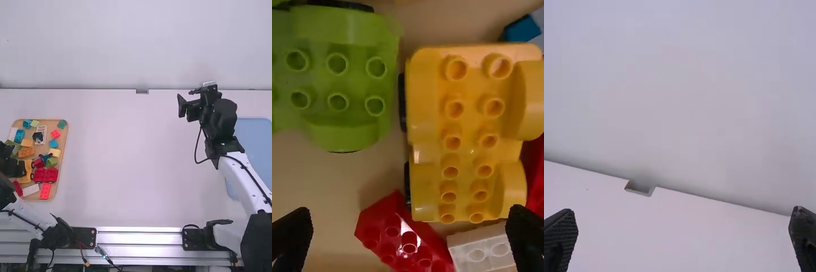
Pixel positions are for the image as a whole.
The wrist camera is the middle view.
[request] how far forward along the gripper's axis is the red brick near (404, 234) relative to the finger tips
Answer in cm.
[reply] 2.5 cm
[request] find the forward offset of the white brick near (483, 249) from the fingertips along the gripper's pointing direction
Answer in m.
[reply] 0.027 m
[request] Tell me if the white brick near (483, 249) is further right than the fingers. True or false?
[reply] true
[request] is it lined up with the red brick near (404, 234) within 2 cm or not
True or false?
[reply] false
